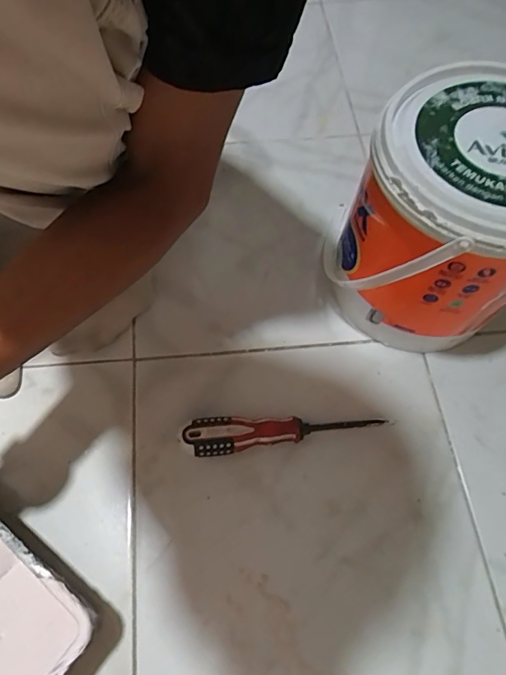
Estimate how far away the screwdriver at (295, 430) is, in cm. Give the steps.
Edge pixels: (181, 439), (387, 420)
True size across the line of sight ≈ 19.1 cm
Apparent size = sqrt((387 - 181)^2 + (439 - 420)^2) = 207 px
Focal length ≈ 450 px
Depth = focal length * true size / apparent size = 450 * 19.1 / 207 = 41.5 cm
